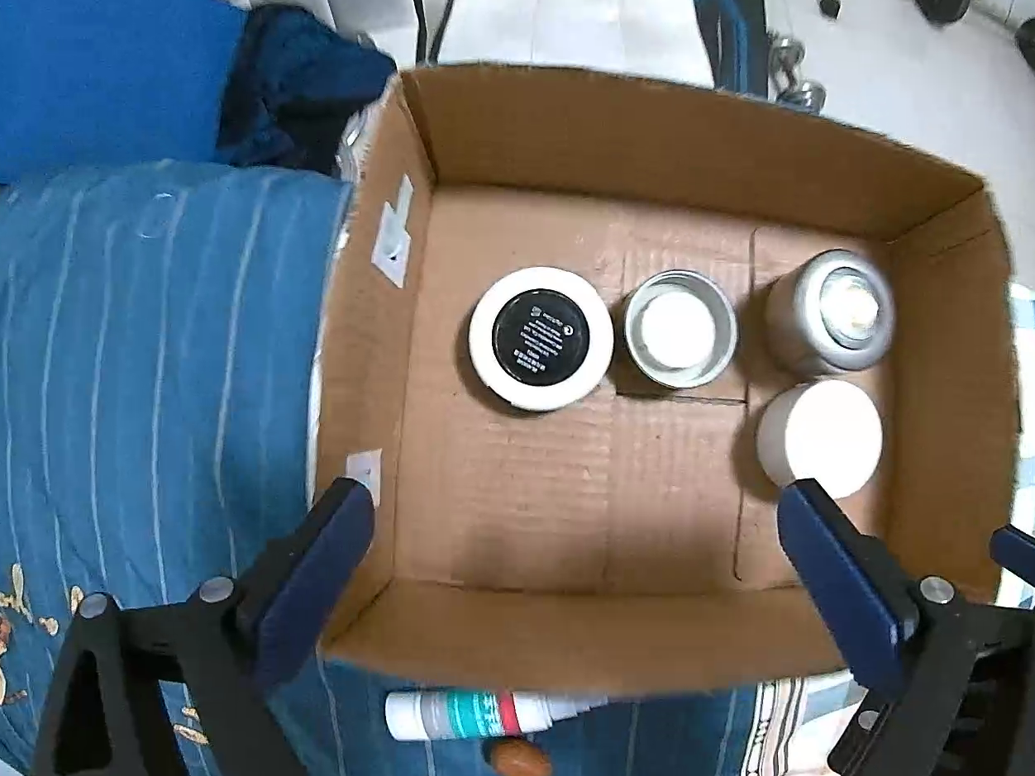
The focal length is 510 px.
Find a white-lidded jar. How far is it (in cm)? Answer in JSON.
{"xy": [539, 330], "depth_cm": 24.9}
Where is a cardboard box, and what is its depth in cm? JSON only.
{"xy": [594, 544], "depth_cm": 26.1}
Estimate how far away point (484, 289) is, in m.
0.28
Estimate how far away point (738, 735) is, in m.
0.25
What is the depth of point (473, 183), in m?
0.28
